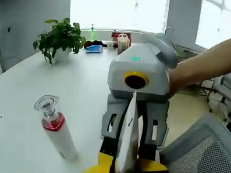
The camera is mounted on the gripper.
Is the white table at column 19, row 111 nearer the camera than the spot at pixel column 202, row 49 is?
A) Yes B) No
A) Yes
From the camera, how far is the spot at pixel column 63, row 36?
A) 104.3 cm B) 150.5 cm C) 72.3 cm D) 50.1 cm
C) 72.3 cm
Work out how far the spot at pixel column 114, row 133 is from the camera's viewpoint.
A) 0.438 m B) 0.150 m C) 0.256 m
B) 0.150 m
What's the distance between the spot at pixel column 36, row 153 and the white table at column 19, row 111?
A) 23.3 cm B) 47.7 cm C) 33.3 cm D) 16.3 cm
A) 23.3 cm
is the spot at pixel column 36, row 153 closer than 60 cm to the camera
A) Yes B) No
A) Yes
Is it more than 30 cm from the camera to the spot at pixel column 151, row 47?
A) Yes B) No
B) No
